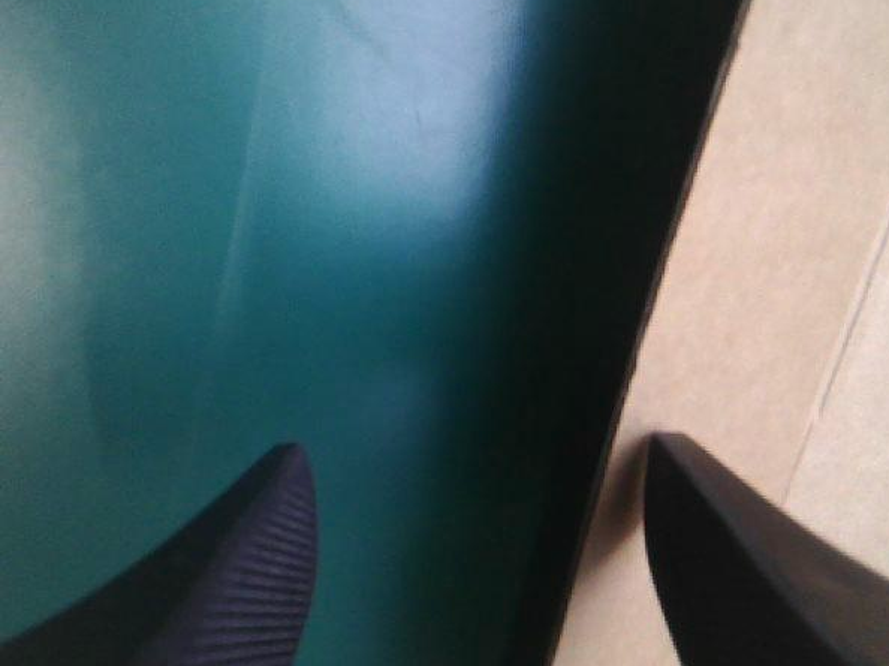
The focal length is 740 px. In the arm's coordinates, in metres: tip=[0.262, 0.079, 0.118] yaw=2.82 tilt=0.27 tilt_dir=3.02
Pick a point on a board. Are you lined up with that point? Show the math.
Board: pixel (838, 276)
Where the gripper would land: (424, 382)
Offset right in the image ≈ 0.076 m
Offset up in the image ≈ 0.025 m
Image right, in the arm's axes = (cos(yaw), sin(yaw)) = (cos(2.82), sin(2.82)) = (-0.949, 0.316)
Image up, in the arm's axes = (-sin(yaw), cos(yaw)) = (-0.316, -0.949)
Move = offset right × image right + offset up × image up = 0.076 × (-0.949, 0.316) + 0.025 × (-0.316, -0.949) = (-0.080, 0.000) m
Goal = tip + move = (0.262, 0.079) + (-0.080, 0.000) = (0.182, 0.079) m
Distance to move = √((-0.080)² + 0.000²) = 0.080 m
Lined up (within 0.02 m)? 0.080 ≥ 0.02, so no
